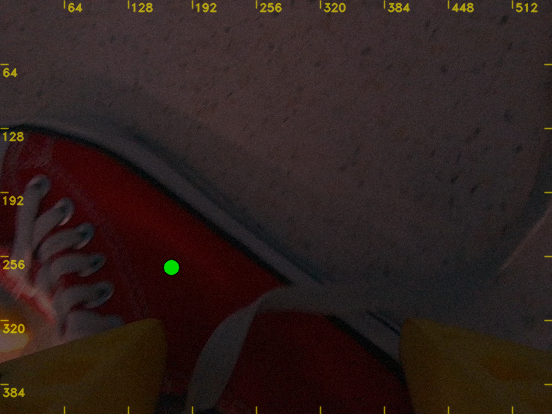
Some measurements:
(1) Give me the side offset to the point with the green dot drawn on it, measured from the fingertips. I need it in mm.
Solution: left 39
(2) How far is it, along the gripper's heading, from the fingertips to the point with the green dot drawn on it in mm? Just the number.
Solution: 30
